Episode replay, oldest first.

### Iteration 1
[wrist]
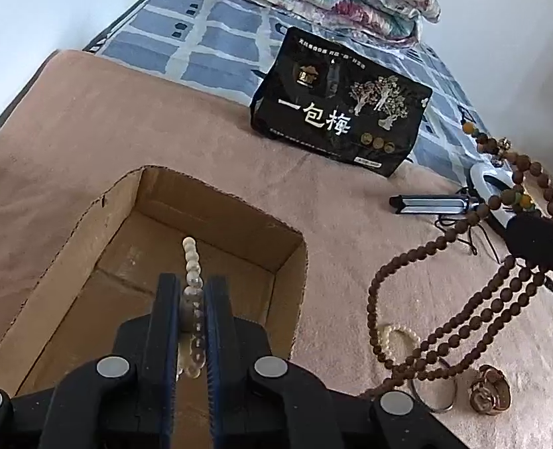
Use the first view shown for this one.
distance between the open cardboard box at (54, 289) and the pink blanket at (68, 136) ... 22.6 cm.

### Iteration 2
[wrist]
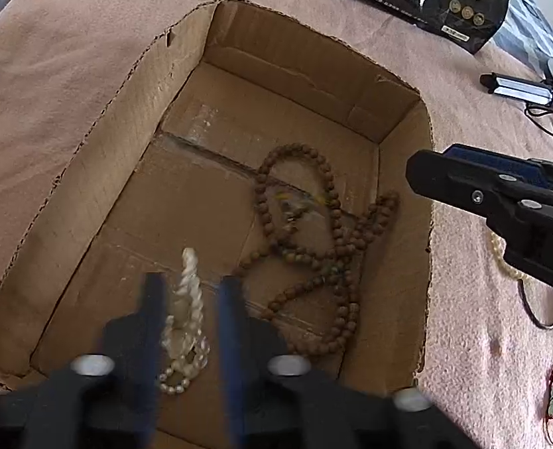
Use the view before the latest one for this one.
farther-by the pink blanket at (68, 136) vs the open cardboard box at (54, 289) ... 15.3 cm.
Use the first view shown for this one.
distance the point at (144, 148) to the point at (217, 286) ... 37.4 cm.
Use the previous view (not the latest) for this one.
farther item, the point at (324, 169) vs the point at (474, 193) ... The point at (474, 193).
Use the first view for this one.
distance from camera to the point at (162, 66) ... 61.3 cm.
